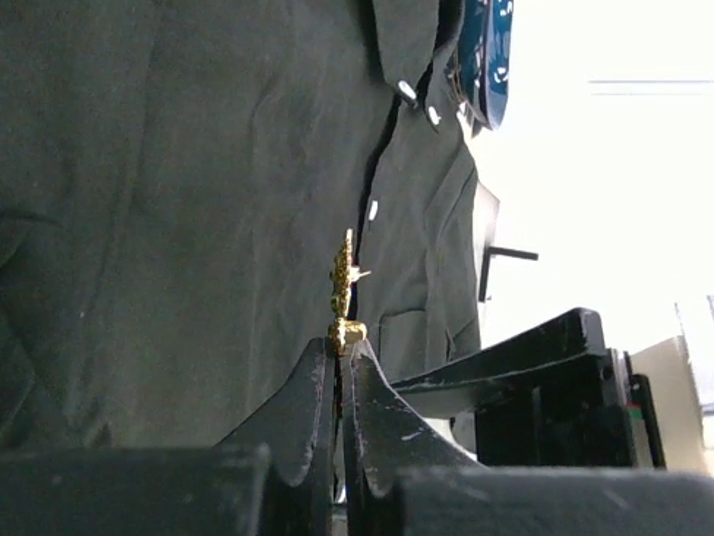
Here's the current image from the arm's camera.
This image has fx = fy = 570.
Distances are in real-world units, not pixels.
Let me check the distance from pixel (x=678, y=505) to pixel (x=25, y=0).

The distance is about 141mm.

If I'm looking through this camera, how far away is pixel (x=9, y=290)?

About 119mm from the camera.

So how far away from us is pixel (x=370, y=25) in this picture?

It's roughly 291mm from the lens.

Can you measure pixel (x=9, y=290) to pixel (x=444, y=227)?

Approximately 432mm.

